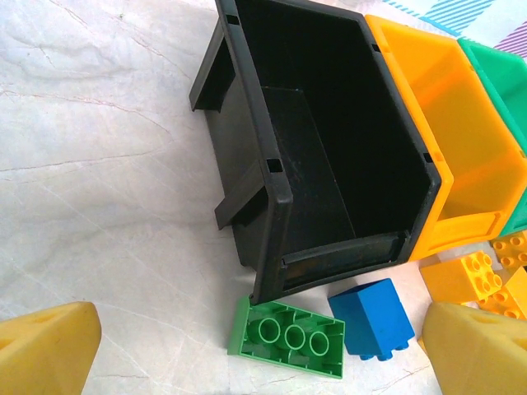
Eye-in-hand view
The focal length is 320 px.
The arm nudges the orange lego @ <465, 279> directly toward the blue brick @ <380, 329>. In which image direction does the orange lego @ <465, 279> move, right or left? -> left
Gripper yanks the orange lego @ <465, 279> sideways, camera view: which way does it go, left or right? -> left
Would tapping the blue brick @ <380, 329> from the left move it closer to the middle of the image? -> no
